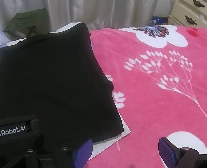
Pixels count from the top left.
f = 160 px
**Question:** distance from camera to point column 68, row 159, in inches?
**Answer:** 3.0 in

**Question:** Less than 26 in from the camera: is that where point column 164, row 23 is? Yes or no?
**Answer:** no

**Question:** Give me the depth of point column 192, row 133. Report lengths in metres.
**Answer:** 0.269 m

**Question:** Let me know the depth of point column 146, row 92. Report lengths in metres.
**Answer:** 0.325 m

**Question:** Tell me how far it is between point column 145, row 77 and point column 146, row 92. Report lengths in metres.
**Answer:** 0.042 m

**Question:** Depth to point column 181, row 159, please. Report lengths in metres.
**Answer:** 0.069 m

